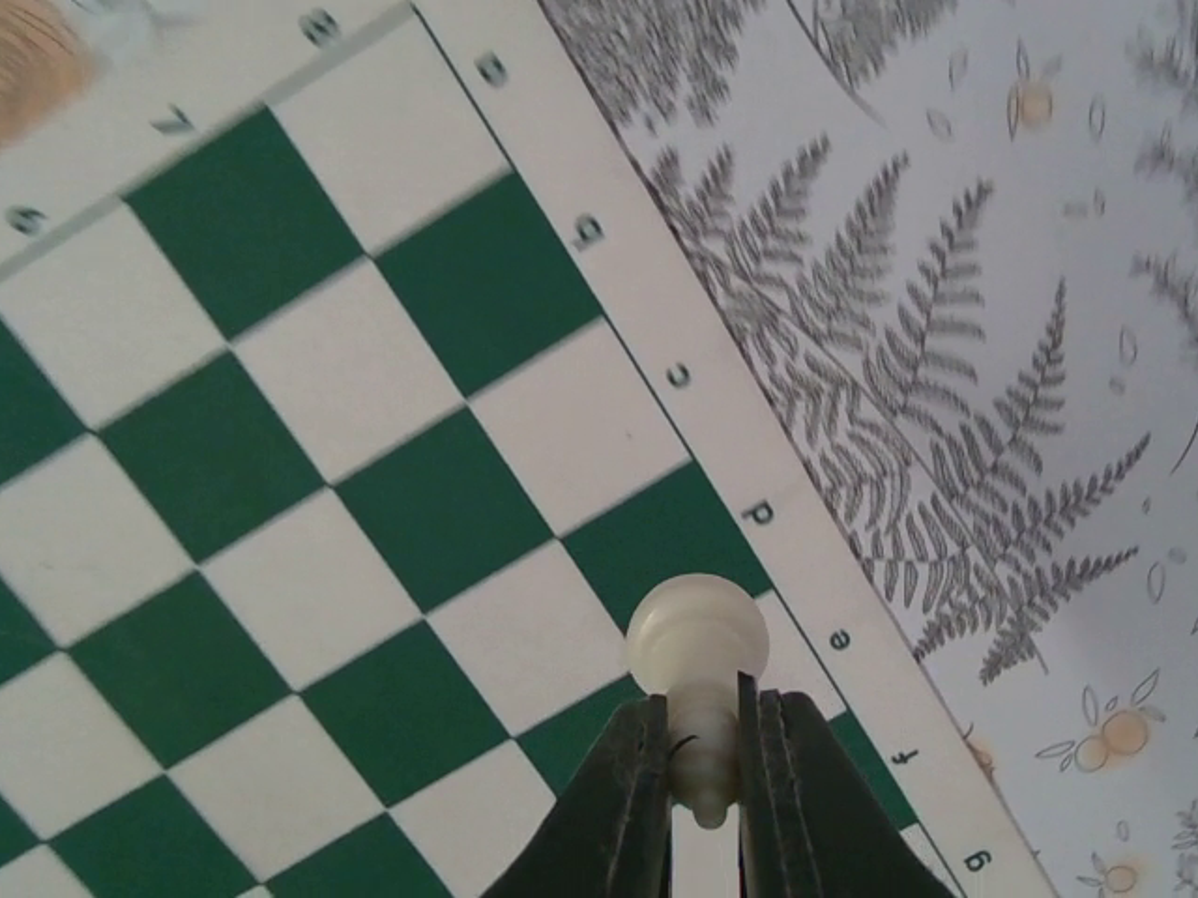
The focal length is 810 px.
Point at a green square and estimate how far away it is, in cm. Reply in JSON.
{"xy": [480, 272], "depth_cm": 17.4}
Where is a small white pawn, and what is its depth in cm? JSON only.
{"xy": [695, 631], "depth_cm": 11.3}
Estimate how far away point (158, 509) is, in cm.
18.0
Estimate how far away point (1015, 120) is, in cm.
17.4
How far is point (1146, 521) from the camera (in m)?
0.194
